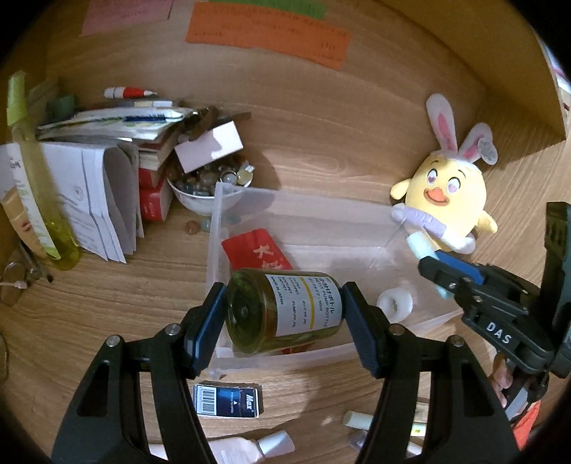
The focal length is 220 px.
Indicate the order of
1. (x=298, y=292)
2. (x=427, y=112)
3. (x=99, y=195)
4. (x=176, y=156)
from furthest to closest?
(x=427, y=112) → (x=176, y=156) → (x=99, y=195) → (x=298, y=292)

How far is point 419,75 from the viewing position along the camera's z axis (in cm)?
23.8

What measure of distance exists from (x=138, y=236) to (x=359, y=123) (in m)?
0.347

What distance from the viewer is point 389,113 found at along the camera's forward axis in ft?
0.948

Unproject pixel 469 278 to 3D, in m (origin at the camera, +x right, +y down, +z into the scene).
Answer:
(0.140, 0.036, 0.121)

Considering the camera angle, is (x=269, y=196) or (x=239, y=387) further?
(x=269, y=196)

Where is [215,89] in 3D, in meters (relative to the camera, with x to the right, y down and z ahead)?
(-0.091, -0.183, 0.231)

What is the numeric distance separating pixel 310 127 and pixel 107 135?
261 millimetres

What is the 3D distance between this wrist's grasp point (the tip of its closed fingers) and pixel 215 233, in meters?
0.065

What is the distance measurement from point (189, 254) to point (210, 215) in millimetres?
53

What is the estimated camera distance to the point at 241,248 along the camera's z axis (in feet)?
0.722

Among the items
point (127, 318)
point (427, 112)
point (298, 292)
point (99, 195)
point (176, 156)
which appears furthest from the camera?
point (427, 112)

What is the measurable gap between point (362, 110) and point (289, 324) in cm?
31.8

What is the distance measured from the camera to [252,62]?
0.215 metres

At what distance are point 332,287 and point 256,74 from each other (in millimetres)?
266

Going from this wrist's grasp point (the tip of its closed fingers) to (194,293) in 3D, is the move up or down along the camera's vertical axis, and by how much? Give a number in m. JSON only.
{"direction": "down", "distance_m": 0.027}

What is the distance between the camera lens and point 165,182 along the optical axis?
0.221m

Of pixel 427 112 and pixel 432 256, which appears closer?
pixel 432 256

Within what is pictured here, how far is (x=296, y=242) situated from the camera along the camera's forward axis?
0.908 ft

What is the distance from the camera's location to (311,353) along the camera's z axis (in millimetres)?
110

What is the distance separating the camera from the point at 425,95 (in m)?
0.264

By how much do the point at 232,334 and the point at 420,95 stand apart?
1.349ft

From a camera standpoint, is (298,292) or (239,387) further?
(239,387)

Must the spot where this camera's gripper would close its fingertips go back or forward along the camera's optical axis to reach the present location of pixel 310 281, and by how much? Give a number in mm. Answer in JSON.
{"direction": "back", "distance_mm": 25}

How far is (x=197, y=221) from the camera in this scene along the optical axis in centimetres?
26.2

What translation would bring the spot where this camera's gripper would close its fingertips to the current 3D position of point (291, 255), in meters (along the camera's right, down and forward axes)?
(0.007, -0.005, 0.133)

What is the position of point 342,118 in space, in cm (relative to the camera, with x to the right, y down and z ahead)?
(8.5, -16.8, 29.0)
